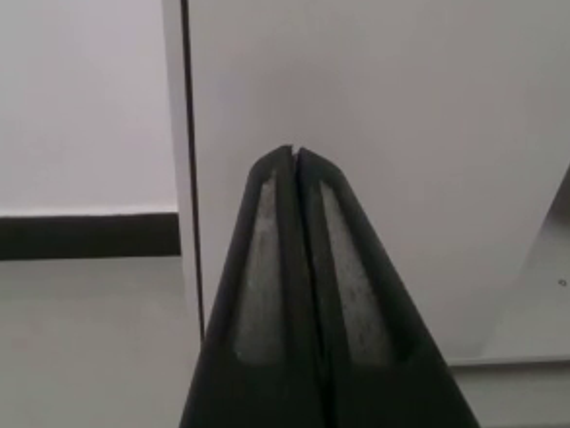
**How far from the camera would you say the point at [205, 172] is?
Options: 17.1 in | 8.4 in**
17.1 in

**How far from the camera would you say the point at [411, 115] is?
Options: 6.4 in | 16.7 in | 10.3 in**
16.7 in

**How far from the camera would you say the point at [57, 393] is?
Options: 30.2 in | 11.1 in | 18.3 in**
30.2 in

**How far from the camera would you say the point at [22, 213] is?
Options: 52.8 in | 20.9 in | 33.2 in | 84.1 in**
33.2 in

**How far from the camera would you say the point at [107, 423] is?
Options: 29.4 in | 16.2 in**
29.4 in

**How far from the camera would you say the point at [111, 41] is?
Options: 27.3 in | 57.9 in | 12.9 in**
27.3 in

